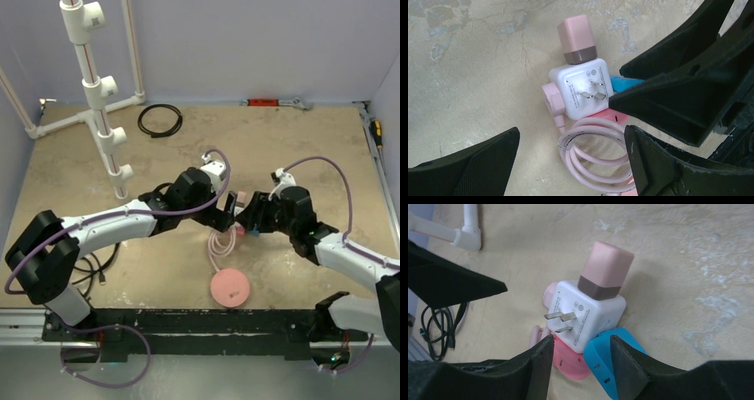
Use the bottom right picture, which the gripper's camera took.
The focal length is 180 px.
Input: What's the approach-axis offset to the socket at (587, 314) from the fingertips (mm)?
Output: 15 mm
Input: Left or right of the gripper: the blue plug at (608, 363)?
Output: right
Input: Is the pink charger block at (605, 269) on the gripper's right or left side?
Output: right
